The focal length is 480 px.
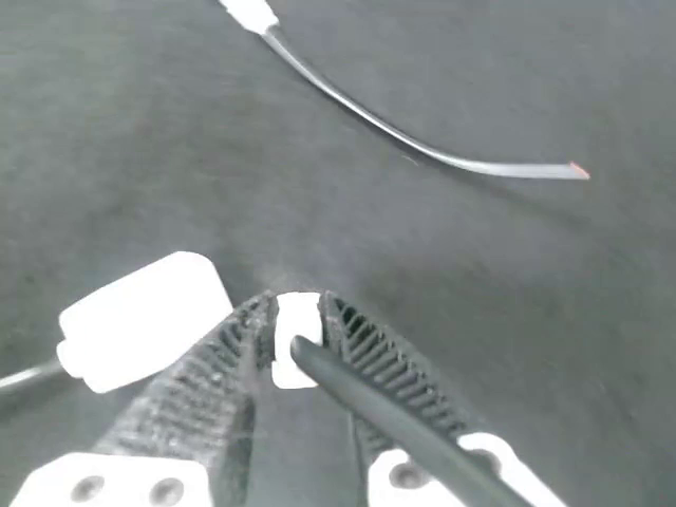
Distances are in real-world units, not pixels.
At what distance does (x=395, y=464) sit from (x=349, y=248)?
0.105 metres

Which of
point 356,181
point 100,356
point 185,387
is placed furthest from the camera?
point 356,181

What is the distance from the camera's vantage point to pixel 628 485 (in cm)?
16.3

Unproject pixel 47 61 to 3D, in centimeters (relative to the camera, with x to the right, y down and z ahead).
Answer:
(-11.0, -7.1, 18.5)

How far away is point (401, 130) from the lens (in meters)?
0.180

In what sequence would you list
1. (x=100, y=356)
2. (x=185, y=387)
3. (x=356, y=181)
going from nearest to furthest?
(x=185, y=387) < (x=100, y=356) < (x=356, y=181)

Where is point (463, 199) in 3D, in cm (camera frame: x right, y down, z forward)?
(4.8, -1.7, 17.6)

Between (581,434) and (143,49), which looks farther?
(143,49)

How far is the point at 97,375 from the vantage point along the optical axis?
0.155 m

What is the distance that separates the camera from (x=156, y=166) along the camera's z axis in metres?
0.179

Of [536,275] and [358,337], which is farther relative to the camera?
[536,275]

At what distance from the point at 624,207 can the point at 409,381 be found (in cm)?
12.8

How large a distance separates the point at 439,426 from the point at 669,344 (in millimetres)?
132

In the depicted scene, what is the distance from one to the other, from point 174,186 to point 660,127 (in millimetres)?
182

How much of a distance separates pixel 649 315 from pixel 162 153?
7.30 inches

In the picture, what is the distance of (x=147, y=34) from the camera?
0.610ft

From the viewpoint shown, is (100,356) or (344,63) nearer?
(100,356)

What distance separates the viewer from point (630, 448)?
164 mm

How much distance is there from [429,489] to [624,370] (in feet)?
0.424

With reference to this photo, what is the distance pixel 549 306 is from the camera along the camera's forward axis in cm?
17.1

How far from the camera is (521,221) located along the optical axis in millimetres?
175

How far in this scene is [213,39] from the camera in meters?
0.185

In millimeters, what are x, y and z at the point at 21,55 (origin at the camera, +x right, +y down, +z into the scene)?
(-120, -74, 186)
